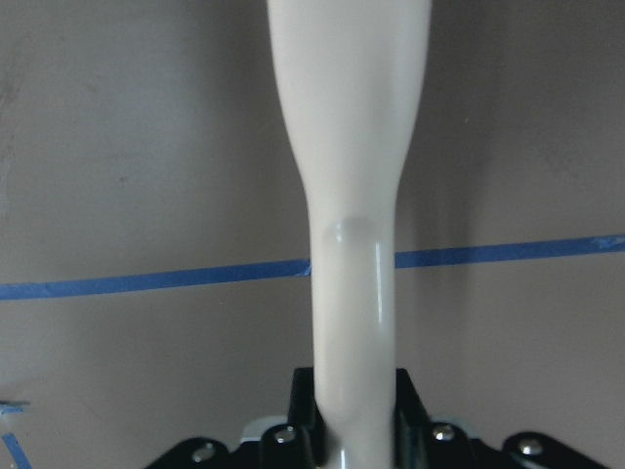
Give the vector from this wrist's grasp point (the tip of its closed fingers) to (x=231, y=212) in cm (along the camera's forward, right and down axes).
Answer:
(7.2, -5.5, -7.0)

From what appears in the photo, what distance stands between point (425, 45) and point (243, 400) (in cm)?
23.9

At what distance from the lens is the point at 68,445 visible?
309 millimetres

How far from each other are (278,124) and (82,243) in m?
0.125

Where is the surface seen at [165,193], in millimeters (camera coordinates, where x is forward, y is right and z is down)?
(229, -76, -21)

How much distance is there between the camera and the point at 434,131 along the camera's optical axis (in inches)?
8.35

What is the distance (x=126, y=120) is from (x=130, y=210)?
0.152 ft

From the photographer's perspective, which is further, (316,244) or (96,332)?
(96,332)

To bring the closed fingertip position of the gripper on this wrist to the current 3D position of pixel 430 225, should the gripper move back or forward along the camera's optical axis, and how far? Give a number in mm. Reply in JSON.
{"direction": "forward", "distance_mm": 72}

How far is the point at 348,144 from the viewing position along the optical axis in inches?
4.60

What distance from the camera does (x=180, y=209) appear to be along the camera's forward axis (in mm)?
233

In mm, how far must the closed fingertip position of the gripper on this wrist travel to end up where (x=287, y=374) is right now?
123

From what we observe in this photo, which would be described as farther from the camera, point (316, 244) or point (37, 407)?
point (37, 407)

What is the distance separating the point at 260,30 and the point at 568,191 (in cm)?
16.5

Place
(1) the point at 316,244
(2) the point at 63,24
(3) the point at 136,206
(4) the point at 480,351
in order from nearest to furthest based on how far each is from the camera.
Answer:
(1) the point at 316,244
(2) the point at 63,24
(3) the point at 136,206
(4) the point at 480,351

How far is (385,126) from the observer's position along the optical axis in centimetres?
11.7

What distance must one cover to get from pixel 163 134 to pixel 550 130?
182 millimetres

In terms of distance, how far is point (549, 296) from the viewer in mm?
248

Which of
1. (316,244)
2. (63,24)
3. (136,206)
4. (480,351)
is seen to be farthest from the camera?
(480,351)

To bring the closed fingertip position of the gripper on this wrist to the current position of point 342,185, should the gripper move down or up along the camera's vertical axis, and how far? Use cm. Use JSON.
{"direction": "up", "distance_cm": 7.1}

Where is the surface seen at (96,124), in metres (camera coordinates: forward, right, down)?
(0.216, -0.104, -0.053)

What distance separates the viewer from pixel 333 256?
12.3cm

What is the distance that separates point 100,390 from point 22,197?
0.130 metres

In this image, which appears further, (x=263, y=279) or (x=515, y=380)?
(x=515, y=380)

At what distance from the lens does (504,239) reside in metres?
0.234

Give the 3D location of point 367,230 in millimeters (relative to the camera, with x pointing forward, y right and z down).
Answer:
(122, 14, -2)

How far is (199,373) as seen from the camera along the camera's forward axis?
0.278 meters
